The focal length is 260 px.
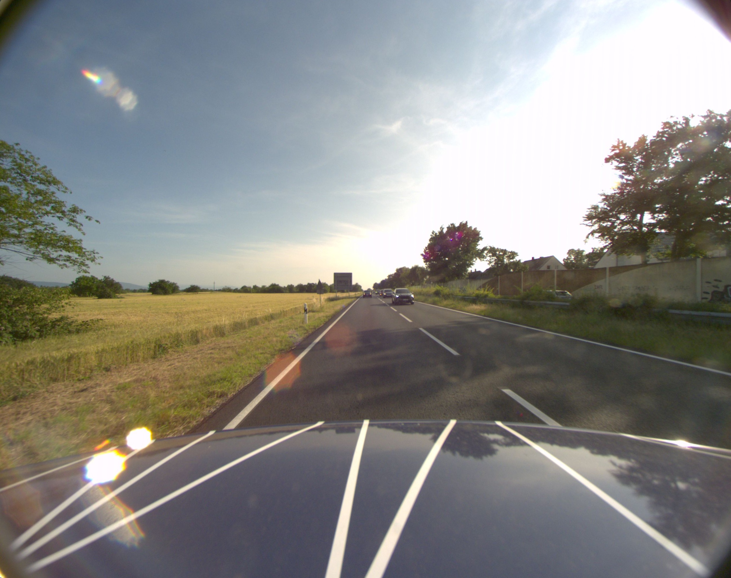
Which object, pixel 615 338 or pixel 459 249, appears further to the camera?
pixel 459 249

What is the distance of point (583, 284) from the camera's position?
81.3 feet

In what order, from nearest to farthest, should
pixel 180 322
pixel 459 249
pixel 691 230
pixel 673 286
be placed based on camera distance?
pixel 180 322, pixel 673 286, pixel 691 230, pixel 459 249

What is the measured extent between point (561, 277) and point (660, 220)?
858 centimetres

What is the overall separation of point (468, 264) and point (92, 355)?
2719 inches

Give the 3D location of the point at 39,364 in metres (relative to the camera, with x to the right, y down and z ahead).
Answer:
(-7.04, 1.55, 5.52)

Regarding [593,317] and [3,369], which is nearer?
[3,369]

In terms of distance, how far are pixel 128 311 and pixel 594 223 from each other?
4431 centimetres

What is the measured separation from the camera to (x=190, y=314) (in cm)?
1979

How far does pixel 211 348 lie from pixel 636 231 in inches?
1402

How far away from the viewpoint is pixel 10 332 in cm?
867

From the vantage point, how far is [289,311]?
22.1 metres

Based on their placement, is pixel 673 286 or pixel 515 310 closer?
pixel 515 310

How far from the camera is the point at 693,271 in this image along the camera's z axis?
1652 centimetres

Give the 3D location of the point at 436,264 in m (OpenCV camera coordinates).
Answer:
(18.82, -7.21, 68.98)

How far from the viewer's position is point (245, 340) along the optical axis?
8.78m

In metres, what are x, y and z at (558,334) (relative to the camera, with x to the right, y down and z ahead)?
(6.27, 1.39, 8.41)

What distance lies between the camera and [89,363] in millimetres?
6169

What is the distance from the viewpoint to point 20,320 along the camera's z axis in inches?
357

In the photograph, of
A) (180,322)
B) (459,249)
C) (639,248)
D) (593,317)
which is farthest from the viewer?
(459,249)

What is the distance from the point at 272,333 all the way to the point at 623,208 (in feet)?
95.5

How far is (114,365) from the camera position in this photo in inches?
268

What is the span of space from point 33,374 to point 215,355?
10.6 ft
